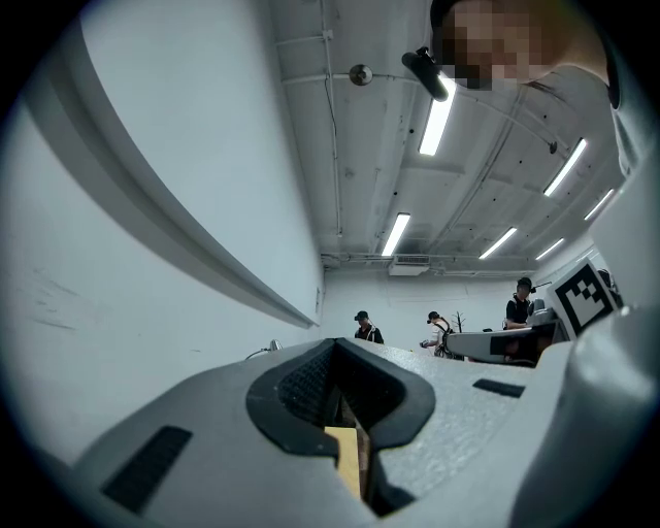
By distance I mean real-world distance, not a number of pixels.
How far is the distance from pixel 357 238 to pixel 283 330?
8.239ft

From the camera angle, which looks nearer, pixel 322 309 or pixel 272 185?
pixel 272 185

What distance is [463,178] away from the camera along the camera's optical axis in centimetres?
204.9

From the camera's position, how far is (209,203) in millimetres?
545

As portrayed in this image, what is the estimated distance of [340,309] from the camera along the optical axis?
3.950 metres

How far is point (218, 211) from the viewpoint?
0.602m

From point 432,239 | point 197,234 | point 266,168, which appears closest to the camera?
point 197,234

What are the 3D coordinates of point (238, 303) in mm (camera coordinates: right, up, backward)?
(-644, -286, -983)

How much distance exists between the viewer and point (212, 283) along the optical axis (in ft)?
2.455

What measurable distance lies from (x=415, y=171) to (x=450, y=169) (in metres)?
0.632

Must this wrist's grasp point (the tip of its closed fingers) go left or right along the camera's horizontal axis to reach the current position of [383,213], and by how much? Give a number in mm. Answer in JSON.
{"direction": "right", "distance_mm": 916}

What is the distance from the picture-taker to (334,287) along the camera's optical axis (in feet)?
13.888

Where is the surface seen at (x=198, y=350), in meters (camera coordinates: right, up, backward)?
(-0.679, -0.449, -0.597)

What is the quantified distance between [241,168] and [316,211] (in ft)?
6.283

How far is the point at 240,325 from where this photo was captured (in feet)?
3.242

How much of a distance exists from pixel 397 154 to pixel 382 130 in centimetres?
36.1

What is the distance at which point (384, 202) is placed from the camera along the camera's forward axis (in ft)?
8.047

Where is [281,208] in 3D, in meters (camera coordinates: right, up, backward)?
(-0.448, 0.487, -1.328)

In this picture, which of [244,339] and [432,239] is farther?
[432,239]

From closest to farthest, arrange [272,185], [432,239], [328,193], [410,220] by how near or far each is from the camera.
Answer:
[272,185], [328,193], [410,220], [432,239]

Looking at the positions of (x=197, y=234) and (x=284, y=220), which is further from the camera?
(x=284, y=220)

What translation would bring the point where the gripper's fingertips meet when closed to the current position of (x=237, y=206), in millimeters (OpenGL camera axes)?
(-508, 356, -631)

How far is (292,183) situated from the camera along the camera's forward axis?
5.209ft

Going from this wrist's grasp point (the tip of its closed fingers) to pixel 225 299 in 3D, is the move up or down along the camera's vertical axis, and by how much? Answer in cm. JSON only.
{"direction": "down", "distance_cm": 17.5}

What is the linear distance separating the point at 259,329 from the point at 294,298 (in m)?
0.571

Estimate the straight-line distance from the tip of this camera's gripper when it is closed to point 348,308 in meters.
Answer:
4.028

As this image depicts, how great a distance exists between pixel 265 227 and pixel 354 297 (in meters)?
3.415
